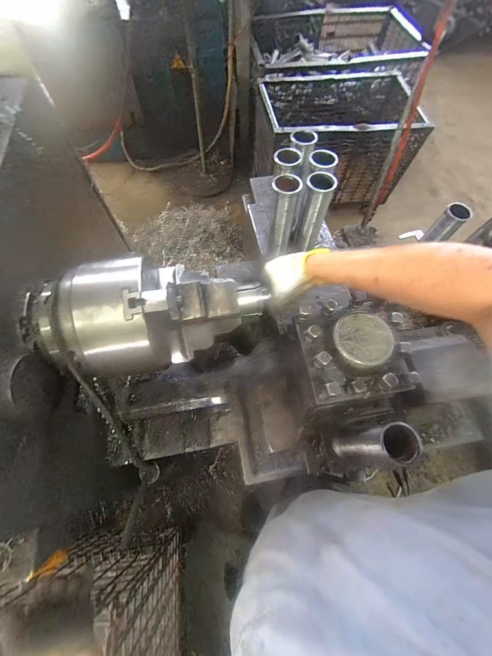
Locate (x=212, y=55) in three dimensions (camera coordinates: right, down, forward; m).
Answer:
(-0.206, -1.660, 1.609)

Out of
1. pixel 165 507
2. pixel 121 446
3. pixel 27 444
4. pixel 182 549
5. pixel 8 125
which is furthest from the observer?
pixel 165 507

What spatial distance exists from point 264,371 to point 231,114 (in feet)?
6.492

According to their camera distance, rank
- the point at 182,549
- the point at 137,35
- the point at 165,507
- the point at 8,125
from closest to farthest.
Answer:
the point at 8,125, the point at 182,549, the point at 165,507, the point at 137,35

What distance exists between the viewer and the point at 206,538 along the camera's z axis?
1.123 m

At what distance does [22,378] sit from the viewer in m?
0.361

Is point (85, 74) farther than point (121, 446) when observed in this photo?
Yes

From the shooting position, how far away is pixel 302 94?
5.279 feet

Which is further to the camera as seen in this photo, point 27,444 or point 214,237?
point 214,237

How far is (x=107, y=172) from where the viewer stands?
1.953m

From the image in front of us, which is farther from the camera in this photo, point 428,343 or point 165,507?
point 165,507

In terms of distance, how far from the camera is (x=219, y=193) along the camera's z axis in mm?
2068

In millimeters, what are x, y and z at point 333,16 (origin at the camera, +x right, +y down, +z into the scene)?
(596, -2122, 1801)

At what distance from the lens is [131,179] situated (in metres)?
1.956

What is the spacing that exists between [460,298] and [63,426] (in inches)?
23.42

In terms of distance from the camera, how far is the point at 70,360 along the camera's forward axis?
399 millimetres

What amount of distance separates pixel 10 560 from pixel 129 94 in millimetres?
2325

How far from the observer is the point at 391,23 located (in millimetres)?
1727

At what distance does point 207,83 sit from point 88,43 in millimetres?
679

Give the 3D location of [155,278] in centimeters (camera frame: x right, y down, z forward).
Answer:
(-17.2, -9.3, 50.1)

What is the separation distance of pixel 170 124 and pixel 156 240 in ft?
3.815

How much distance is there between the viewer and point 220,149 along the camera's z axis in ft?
6.351

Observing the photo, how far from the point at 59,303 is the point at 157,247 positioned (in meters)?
0.962
